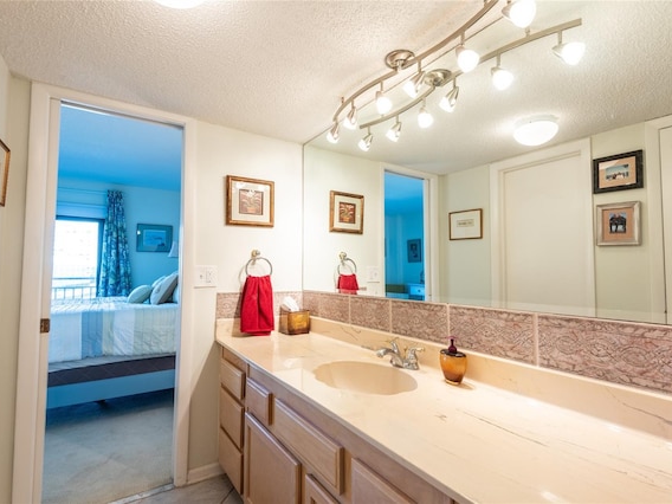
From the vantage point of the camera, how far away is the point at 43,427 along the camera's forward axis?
5.34 ft

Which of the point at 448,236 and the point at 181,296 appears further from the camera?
the point at 181,296

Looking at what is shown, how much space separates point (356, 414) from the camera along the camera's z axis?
2.85 feet

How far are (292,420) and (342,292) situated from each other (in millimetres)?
909

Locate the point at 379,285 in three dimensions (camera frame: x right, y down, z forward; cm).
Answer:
(24, 18, 178)

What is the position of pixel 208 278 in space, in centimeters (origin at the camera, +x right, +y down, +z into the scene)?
(-73, 15, 198)

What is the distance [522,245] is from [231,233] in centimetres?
159

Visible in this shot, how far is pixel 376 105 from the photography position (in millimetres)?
1592

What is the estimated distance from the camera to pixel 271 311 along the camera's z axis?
2.03 meters

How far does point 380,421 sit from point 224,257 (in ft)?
4.89

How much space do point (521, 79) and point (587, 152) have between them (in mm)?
369

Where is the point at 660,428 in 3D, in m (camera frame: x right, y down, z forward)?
(0.74, 0.41, 0.73)

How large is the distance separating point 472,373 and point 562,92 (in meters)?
0.98

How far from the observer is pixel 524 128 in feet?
3.84

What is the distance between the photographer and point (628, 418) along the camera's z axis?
78cm

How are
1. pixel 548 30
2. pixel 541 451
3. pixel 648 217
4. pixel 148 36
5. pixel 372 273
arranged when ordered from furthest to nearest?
1. pixel 372 273
2. pixel 148 36
3. pixel 548 30
4. pixel 648 217
5. pixel 541 451

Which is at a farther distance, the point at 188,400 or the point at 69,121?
the point at 69,121

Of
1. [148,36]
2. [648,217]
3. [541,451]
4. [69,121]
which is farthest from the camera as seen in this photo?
[69,121]

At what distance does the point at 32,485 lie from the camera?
1574 mm

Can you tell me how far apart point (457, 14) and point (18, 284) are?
2.11 metres

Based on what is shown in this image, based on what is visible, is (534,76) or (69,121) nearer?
(534,76)

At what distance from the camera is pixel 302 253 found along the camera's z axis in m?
2.31

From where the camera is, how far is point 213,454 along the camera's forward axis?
196 cm
